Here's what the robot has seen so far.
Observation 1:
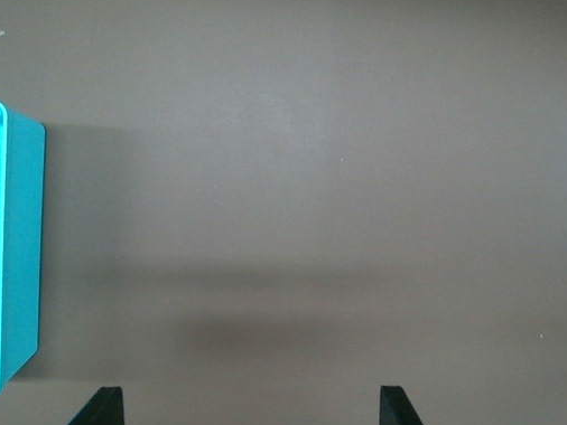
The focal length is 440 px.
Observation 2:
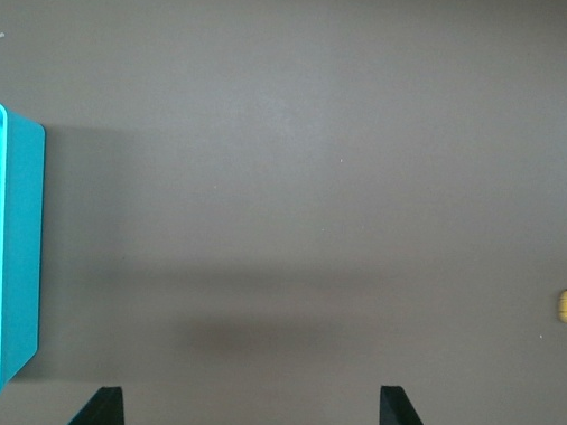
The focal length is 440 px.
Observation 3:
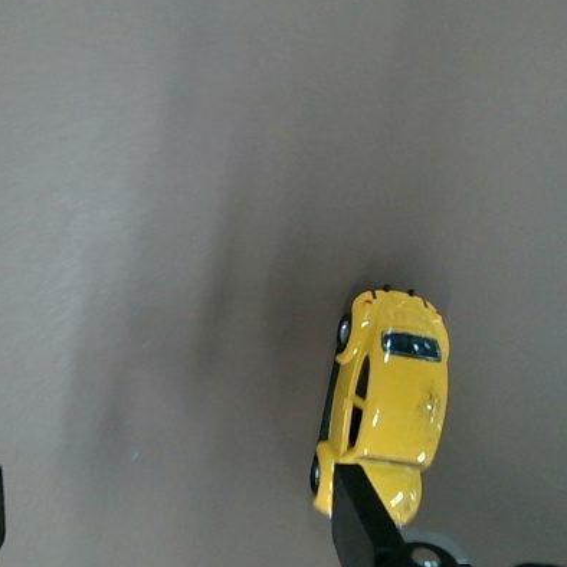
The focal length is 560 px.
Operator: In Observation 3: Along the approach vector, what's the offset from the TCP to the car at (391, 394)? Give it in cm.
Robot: 6.8
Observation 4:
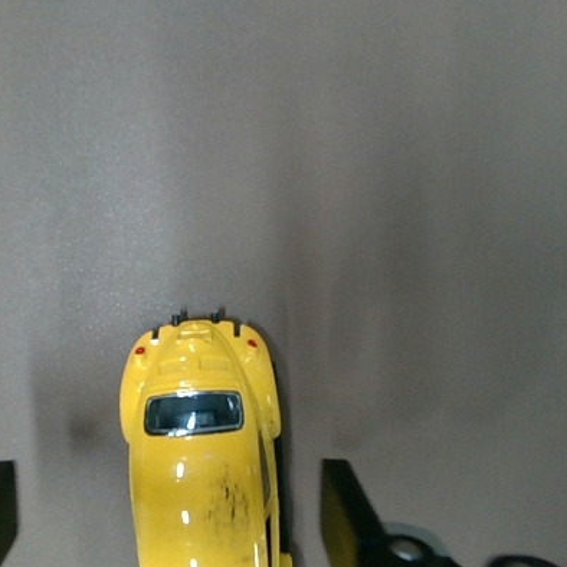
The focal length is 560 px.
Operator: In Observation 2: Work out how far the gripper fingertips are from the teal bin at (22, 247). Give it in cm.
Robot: 44.1
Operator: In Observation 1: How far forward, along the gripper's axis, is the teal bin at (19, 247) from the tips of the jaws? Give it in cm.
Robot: 32.6
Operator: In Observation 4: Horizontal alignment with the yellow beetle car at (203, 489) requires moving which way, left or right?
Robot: right
